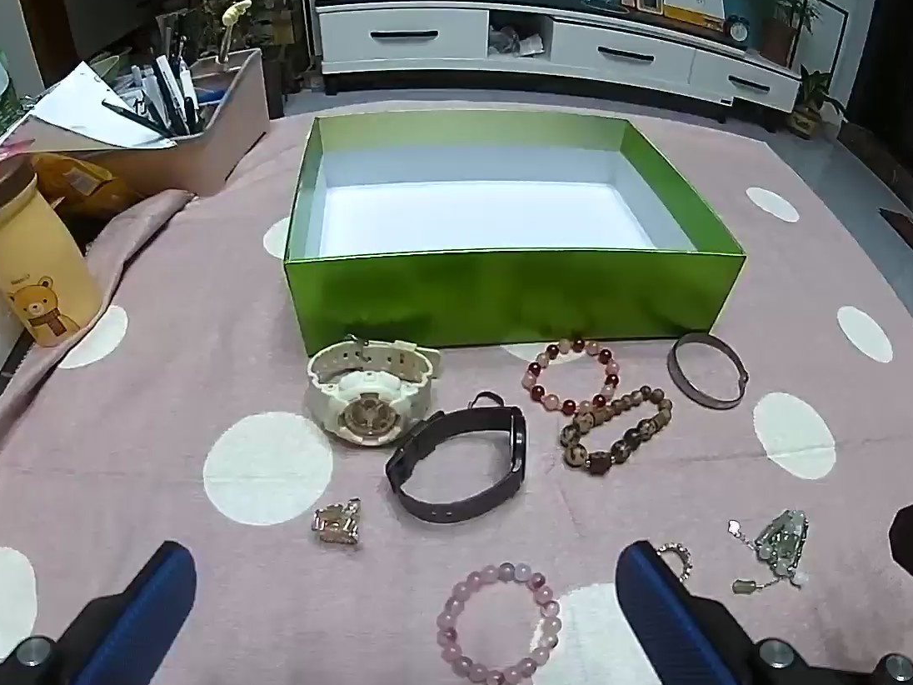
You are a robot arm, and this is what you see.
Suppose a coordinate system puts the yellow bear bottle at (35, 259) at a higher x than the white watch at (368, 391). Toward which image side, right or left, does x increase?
left
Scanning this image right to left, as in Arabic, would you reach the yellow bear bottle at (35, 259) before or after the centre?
after
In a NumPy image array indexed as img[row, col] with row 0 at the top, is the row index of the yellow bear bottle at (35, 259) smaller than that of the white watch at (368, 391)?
yes
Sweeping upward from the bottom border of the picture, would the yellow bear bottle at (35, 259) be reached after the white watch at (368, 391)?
yes
